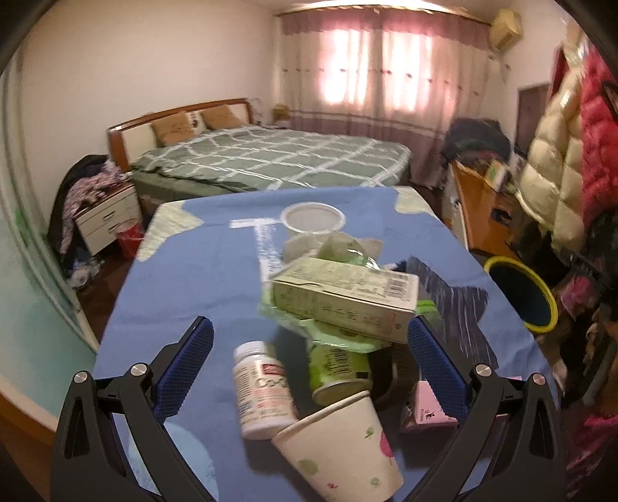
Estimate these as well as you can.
Query: Seen from the camera, which is farther off, the paper cup near (344, 444) or the white pill bottle near (263, 390)?
Result: The white pill bottle.
Query: Find the depth of the surface at (363, 454). Answer in cm. Round it.
Result: 11 cm.
Query: From where this photo was taken, how far away is the blue table near (193, 270), in cm? Round it.
Result: 33 cm.
Query: The green carton near (344, 299) and the surface at (469, 315): which is further from the camera?
Result: The surface at (469, 315).
Query: What is the true 3D distance from the white pill bottle near (263, 390) to the paper cup near (344, 444), in cm? Round it.
Result: 7 cm.
Query: what is distance of the surface at (235, 96) to the camera
Answer in cm. Round it.
Result: 246 cm.
Query: What's the camera depth reading for the surface at (404, 282), in cm? Round it.
Result: 20 cm.
Query: The surface at (374, 443) is how far from the camera, in cm? Round it.
Result: 12 cm.
